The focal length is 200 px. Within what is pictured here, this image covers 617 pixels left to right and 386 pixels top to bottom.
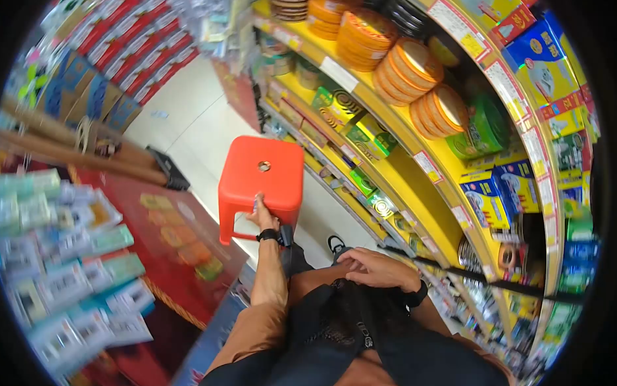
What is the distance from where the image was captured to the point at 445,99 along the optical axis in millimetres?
303

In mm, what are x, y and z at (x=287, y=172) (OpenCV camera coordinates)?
(-71, -70, 694)

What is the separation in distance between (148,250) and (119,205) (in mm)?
213

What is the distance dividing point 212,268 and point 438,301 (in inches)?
63.84

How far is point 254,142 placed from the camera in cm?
71.2

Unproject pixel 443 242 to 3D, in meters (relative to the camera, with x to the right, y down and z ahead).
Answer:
(0.542, 0.199, 0.664)

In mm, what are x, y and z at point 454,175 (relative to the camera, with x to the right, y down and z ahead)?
(362, -42, 405)

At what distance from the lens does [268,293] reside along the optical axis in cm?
38.3

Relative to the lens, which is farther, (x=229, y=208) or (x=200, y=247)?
(x=200, y=247)

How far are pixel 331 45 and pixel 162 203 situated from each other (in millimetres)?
892

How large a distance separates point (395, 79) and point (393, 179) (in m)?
0.39

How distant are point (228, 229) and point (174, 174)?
62.3 centimetres

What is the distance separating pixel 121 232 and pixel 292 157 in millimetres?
608

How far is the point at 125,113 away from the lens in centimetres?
93.3

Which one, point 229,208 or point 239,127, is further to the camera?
point 239,127

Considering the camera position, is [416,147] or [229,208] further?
[229,208]

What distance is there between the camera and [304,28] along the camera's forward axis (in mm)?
352

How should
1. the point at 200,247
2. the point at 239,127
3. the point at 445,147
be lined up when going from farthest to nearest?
1. the point at 239,127
2. the point at 200,247
3. the point at 445,147

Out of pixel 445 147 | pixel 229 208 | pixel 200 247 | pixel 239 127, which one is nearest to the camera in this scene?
pixel 445 147

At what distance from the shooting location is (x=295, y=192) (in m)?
0.68

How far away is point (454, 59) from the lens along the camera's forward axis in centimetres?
36.6

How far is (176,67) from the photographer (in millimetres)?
1140

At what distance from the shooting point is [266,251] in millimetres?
494
